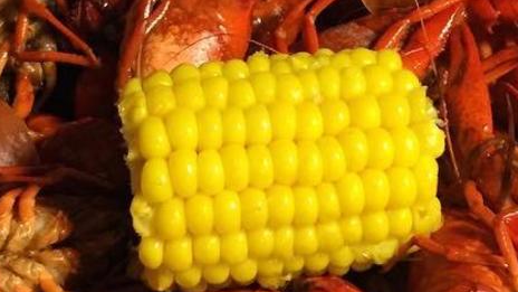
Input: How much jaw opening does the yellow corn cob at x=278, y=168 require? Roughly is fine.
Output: 5 centimeters wide.
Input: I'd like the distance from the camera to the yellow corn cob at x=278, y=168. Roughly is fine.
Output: 39 centimeters from the camera.
